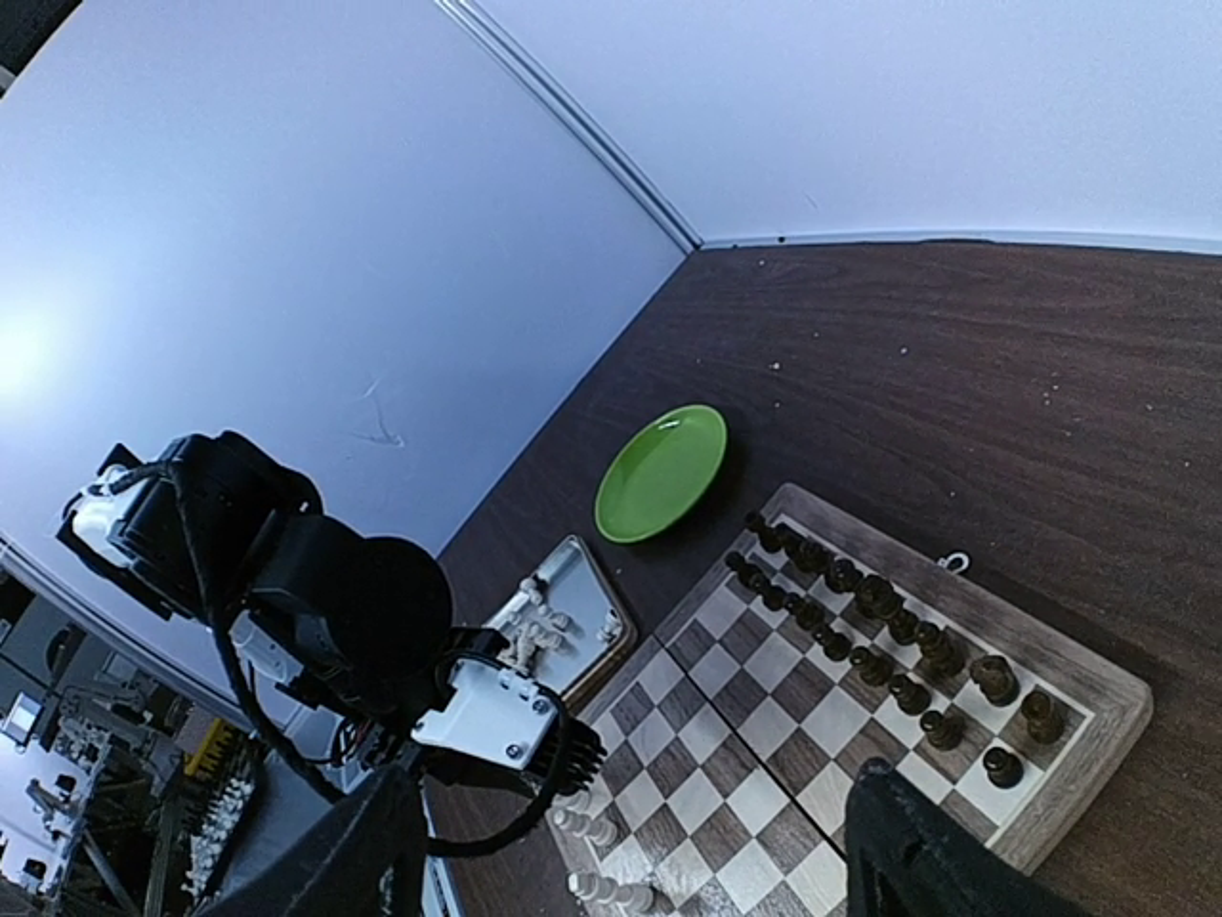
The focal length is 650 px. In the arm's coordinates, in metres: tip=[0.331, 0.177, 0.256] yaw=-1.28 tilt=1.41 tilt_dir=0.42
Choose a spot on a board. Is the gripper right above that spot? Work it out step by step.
Board: pixel (736, 730)
Going straight down, the gripper lands: below the picture
Offset right in the picture ≈ -0.097 m
Offset up in the picture ≈ 0.146 m
Picture right, in the arm's axes = (cos(yaw), sin(yaw)) = (cos(-1.28), sin(-1.28)) = (0.287, -0.958)
Picture up, in the arm's axes = (-sin(yaw), cos(yaw)) = (0.958, 0.287)
Move = offset right · picture right + offset up · picture up = -0.097 · (0.287, -0.958) + 0.146 · (0.958, 0.287) = (0.112, 0.135) m
Target = tip + move = (0.331, 0.177) + (0.112, 0.135) = (0.443, 0.312) m
Distance to move = √(0.112² + 0.135²) = 0.175 m
Lined up (within 0.02 m)? 0.175 ≥ 0.02, so no
